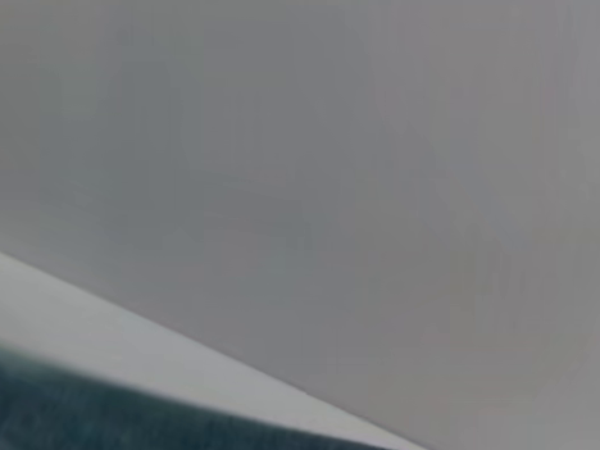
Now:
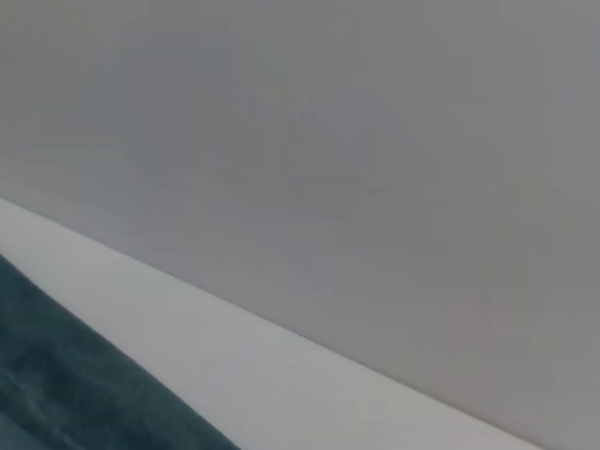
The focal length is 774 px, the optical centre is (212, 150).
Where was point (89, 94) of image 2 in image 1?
[67, 163]
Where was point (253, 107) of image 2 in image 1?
[212, 175]
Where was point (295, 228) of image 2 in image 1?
[255, 286]
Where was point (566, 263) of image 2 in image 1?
[494, 317]
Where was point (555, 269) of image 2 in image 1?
[485, 323]
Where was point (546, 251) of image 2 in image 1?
[476, 307]
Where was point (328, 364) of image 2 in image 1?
[290, 413]
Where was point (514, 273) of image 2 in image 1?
[450, 327]
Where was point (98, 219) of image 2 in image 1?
[79, 278]
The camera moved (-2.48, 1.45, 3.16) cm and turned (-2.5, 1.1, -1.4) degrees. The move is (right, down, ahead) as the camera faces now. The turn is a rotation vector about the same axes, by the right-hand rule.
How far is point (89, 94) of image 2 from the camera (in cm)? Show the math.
Same point in image 1: (67, 163)
Lens distortion: small
Without the rotation = (67, 163) rotated by (2.5, -1.1, 1.4) degrees = (52, 125)
Disparity in x = 52 - 89 = -37 px
Pixels from centre = 52 - 212 = -160 px
Depth = (focal length × move right - pixels from centre × move ahead) / disparity = (774 × (-2.48) - (-160) × 3.16) / (-37) = (-1919.52 - (-505.6)) / (-37) = -1413.92 / (-37) = 38.2 cm
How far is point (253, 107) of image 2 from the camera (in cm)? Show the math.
Same point in image 1: (212, 175)
Lens distortion: small
Without the rotation = (212, 175) rotated by (2.5, -1.1, 1.4) degrees = (197, 141)
Disparity in x = 197 - 253 = -56 px
Pixels from centre = 197 - 212 = -15 px
Depth = (focal length × move right - pixels from centre × move ahead) / disparity = (774 × (-2.48) - (-15) × 3.16) / (-56) = (-1919.52 - (-47.4)) / (-56) = -1872.12 / (-56) = 33.4 cm
